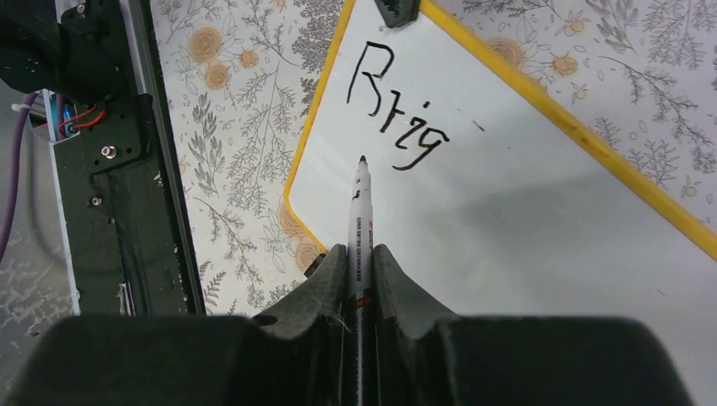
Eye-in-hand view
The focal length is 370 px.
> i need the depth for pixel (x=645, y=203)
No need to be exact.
Around 14 cm
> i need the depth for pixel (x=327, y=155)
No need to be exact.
Around 26 cm
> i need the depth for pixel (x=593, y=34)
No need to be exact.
Around 32 cm
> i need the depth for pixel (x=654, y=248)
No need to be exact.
Around 15 cm
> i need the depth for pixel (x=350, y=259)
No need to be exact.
Around 13 cm
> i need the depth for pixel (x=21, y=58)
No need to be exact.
Around 29 cm
